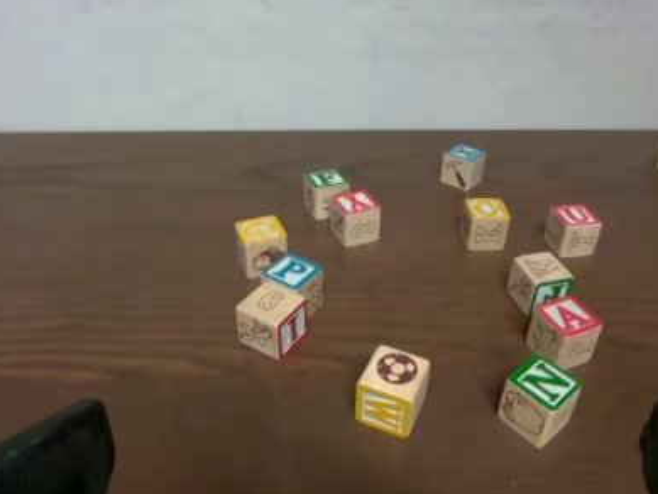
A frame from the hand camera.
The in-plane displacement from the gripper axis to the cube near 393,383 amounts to 11 mm to the right and 115 mm down.
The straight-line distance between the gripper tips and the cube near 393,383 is 185 mm.
